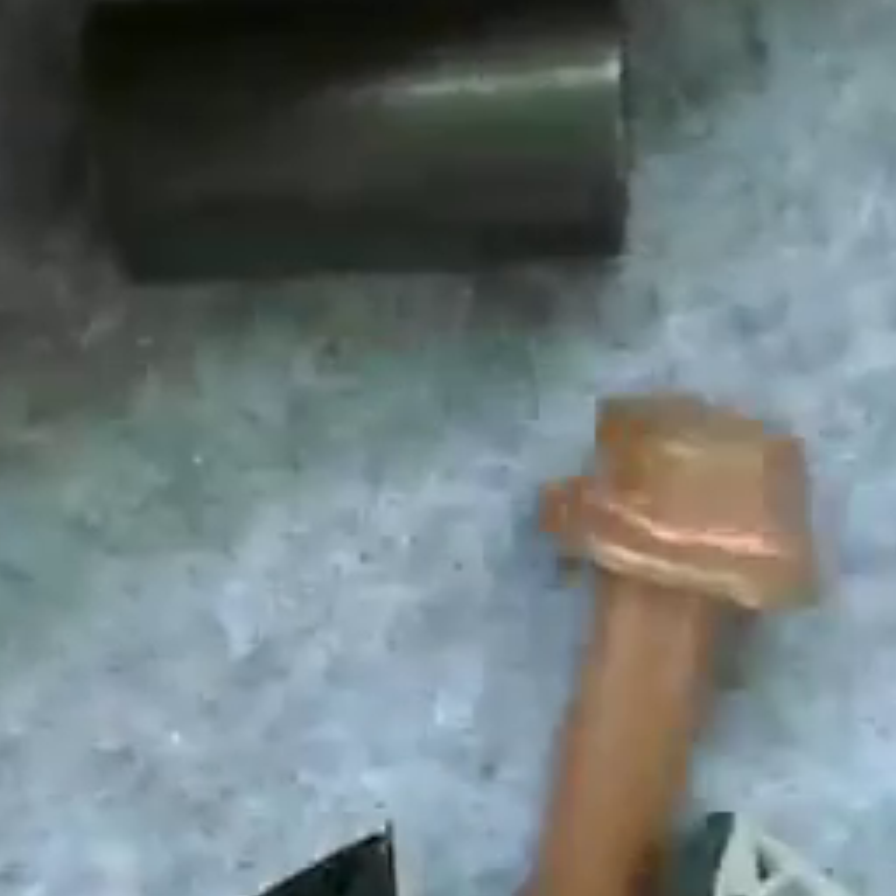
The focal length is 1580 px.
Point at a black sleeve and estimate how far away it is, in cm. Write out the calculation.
Location: (362, 120)
Opposite edges: (83, 140), (625, 113)
Size in pixels = √((625 - 83)² + (140 - 113)²) = 543 px
Actual size ≈ 3.1 cm
Distance = focal length × actual size / size in pixels = 1580 × 3.1 / 543 = 9.0 cm
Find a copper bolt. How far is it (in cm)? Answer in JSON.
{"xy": [607, 820], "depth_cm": 11.1}
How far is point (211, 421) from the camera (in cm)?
11.1
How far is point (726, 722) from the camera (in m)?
0.117
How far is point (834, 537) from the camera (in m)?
0.112
